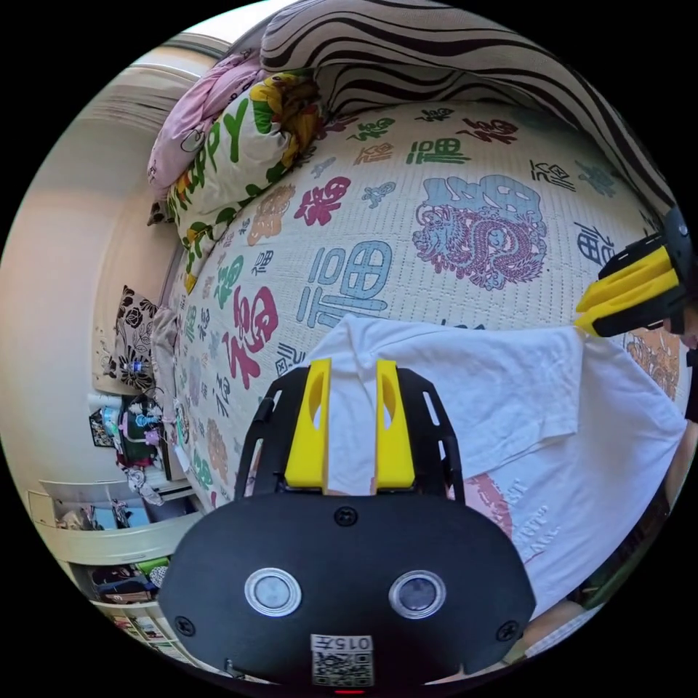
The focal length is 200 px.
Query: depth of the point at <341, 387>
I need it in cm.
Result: ~29.7 centimetres
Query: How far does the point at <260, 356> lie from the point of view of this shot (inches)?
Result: ~15.8 inches
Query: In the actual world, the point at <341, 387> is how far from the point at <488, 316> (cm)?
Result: ~21.8 centimetres
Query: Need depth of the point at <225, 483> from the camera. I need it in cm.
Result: ~52.2 centimetres
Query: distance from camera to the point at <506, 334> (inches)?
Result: ~7.5 inches
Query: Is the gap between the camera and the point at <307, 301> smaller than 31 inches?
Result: Yes
